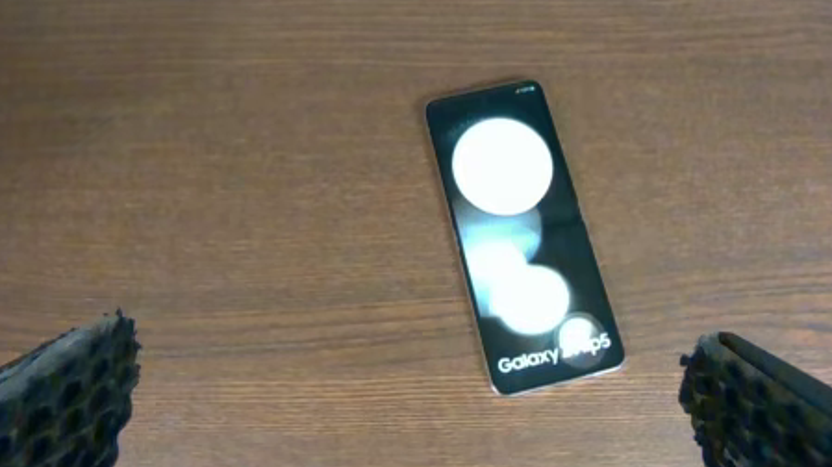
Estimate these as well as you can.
gripper advance to level with the phone at column 521, row 238: 200 millimeters
the phone at column 521, row 238 lateral offset from jaws: 53 millimeters right
